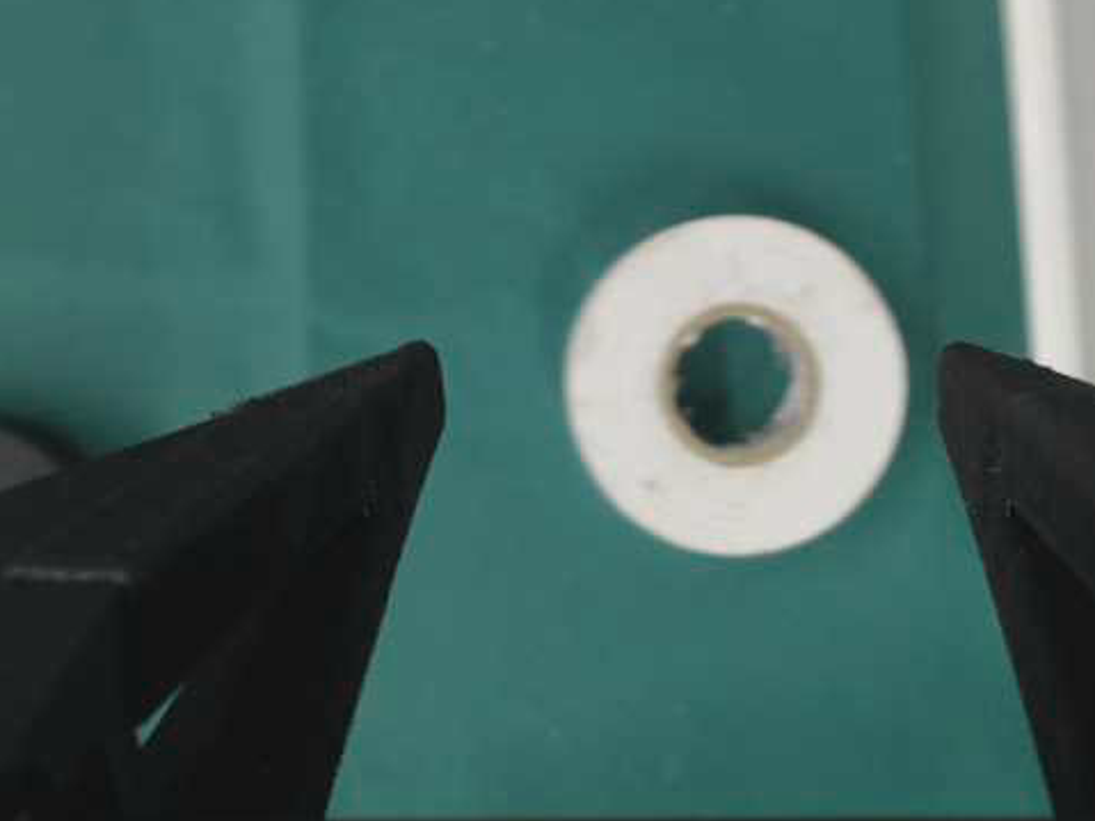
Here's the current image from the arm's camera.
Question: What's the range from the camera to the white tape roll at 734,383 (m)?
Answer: 0.341 m

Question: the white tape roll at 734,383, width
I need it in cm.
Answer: 7.5 cm

